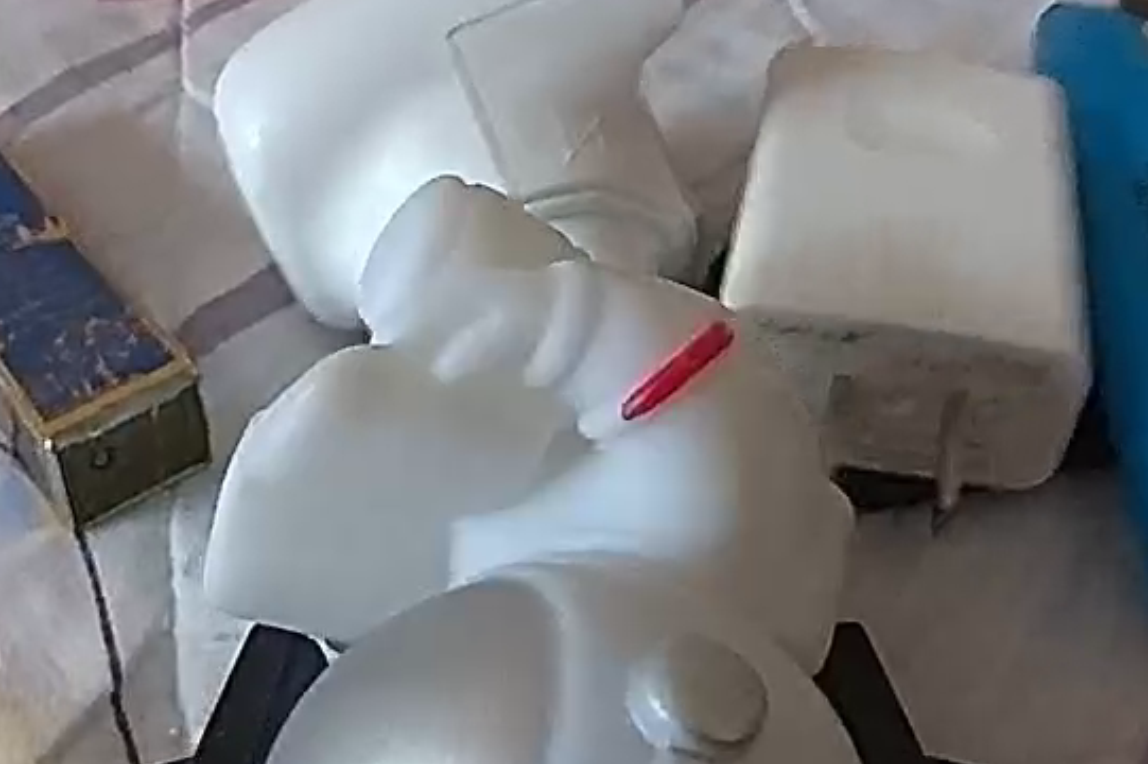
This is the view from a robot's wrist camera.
**I need to know whether the white charger @ (911, 234) is too wide for fingers that open to 0.07 m. Is it?**
no

**To place the white charger @ (911, 234) at the horizontal centre of the image, should we move it left or right?**
left

